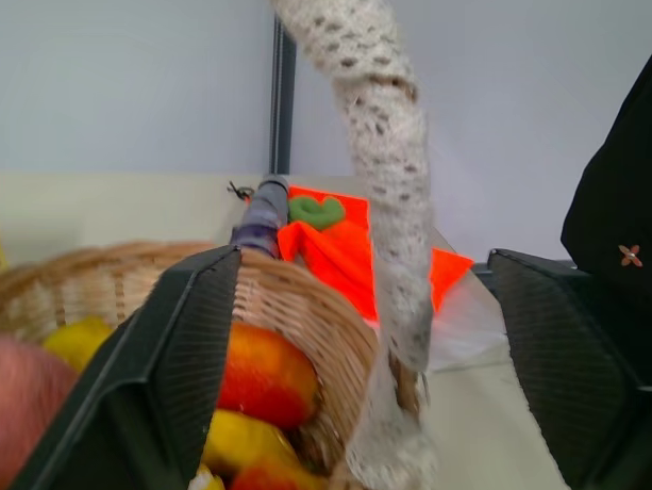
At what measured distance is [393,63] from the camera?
0.084 metres

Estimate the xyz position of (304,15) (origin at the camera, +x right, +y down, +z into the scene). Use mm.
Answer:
(-4, -48, 87)

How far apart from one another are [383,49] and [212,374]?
0.072 metres

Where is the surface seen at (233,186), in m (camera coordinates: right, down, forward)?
(-0.134, -0.084, 0.607)

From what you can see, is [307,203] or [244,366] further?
[307,203]

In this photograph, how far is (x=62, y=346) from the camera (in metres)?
0.214

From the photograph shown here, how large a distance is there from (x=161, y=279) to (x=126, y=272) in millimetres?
206

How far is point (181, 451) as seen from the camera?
0.218 feet

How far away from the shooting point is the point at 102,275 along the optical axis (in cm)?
25.3

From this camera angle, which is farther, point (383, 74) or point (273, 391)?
point (273, 391)

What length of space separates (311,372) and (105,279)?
0.449ft

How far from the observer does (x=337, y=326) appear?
23.3 cm

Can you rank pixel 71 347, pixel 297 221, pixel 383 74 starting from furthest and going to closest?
pixel 297 221 → pixel 71 347 → pixel 383 74

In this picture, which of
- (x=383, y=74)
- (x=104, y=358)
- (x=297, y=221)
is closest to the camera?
(x=104, y=358)

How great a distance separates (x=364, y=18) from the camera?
0.084m

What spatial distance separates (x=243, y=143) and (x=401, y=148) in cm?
74.7

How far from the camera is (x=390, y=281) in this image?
0.094 metres

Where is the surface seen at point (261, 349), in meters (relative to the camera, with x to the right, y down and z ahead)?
(-0.035, 0.056, 0.225)

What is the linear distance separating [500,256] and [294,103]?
74.2 cm

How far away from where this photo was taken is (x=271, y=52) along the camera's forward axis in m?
0.742

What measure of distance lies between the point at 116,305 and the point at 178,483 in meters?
0.218

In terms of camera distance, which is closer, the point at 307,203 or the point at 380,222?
the point at 380,222

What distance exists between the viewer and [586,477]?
0.219 feet
